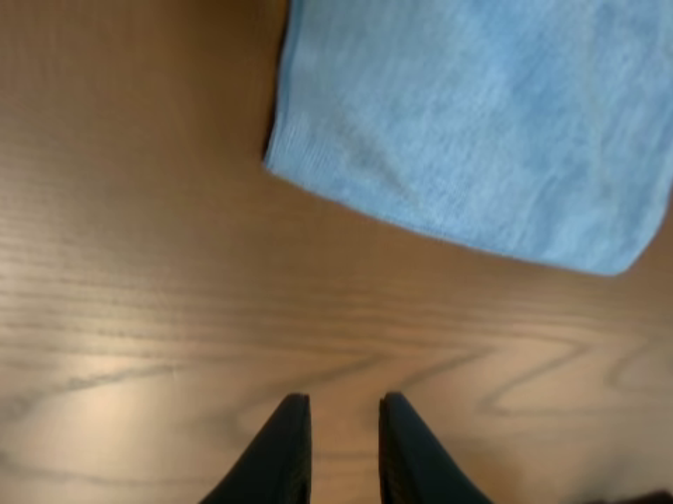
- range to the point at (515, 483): 15.4 in
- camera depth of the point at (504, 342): 12.5 in
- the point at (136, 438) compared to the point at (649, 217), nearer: the point at (136, 438)
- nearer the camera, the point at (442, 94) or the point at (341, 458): the point at (442, 94)
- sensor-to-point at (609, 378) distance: 15.4 in
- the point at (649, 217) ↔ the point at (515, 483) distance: 9.7 in
